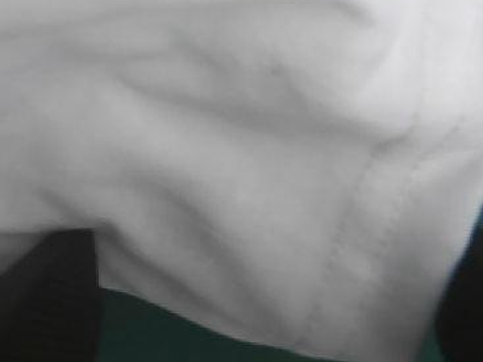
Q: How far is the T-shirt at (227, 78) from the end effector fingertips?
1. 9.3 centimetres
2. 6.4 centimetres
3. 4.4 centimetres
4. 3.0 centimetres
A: 3. 4.4 centimetres
